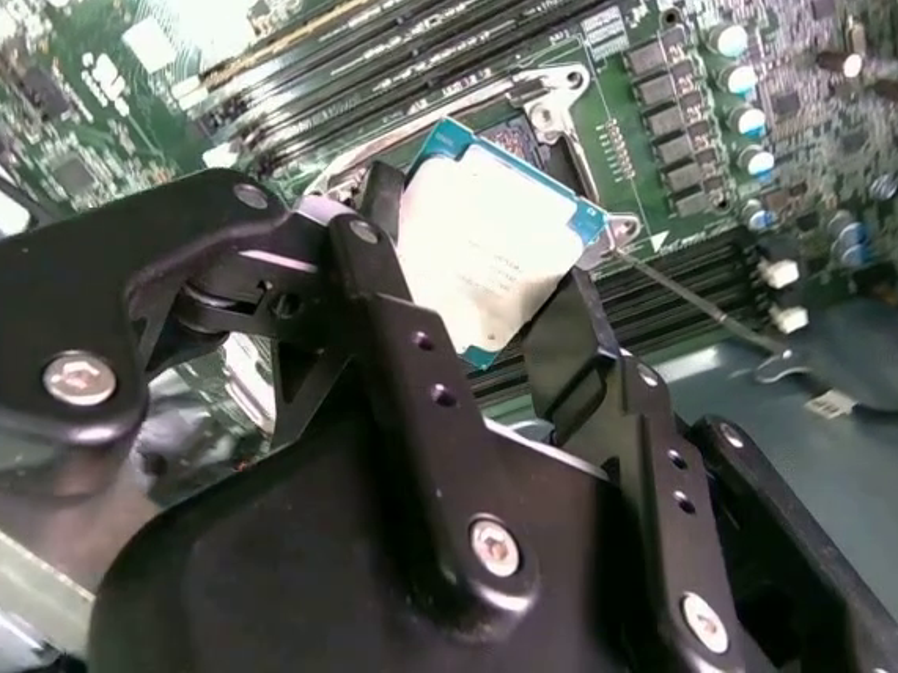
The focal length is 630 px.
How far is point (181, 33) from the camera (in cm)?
19.3
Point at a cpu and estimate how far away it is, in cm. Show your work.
Location: (494, 255)
Endpoints: (423, 144), (553, 292)
Size in the image = √((553 - 423)² + (292 - 144)²) = 197 px
Actual size ≈ 4.6 cm
Depth = focal length · actual size / size in the image = 630 · 4.6 / 197 = 14.7 cm
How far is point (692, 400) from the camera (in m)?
0.23
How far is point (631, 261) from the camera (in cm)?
22.5
